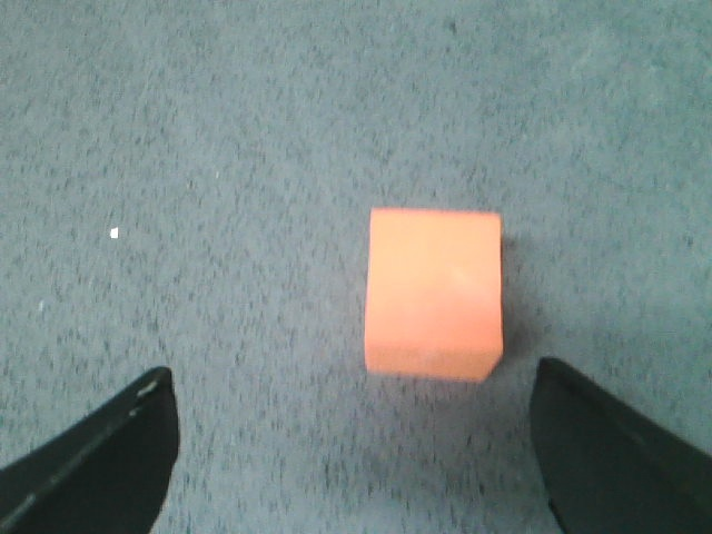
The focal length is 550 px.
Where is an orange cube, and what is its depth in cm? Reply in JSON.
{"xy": [434, 294], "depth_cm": 23.6}
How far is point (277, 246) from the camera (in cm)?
31.8
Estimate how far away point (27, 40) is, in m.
0.397
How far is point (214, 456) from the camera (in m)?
0.269
